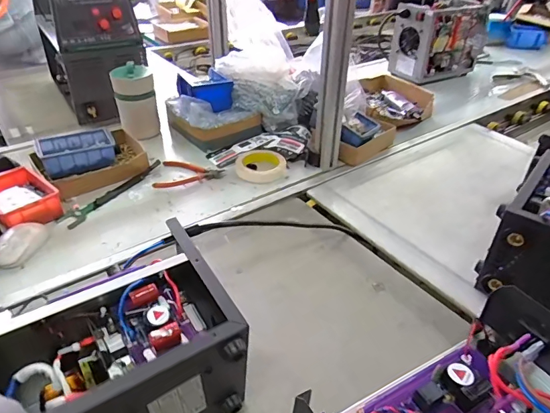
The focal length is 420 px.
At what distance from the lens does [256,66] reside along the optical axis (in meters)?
1.013

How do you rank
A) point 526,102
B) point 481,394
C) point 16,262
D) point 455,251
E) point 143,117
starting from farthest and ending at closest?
point 526,102 → point 143,117 → point 455,251 → point 16,262 → point 481,394

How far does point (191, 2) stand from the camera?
2.035 m

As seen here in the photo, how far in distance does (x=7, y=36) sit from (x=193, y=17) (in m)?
0.823

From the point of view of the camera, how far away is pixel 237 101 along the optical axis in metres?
1.018

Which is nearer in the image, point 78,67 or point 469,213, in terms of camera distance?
point 469,213

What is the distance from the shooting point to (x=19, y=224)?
2.284 ft

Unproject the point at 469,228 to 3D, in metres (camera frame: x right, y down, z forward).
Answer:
(0.361, 0.040, 0.777)

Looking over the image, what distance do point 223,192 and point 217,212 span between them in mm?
59

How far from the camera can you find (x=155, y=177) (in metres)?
0.881

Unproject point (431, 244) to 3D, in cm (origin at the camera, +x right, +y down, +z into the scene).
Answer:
(27.7, 6.7, 73.8)

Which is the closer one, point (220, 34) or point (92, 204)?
point (92, 204)

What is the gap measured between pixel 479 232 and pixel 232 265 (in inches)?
17.89

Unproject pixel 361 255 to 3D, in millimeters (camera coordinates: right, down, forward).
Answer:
(148, 83, 716)

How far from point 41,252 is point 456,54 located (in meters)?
1.442

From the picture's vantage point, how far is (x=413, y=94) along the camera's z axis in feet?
3.962

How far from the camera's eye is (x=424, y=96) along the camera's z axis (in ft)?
3.861

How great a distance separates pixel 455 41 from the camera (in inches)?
57.09

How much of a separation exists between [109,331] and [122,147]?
23.97 inches

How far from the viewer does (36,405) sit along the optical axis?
373 millimetres

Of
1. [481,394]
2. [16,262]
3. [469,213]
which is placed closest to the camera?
[481,394]

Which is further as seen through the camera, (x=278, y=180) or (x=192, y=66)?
(x=192, y=66)

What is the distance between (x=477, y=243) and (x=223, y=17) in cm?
80.5
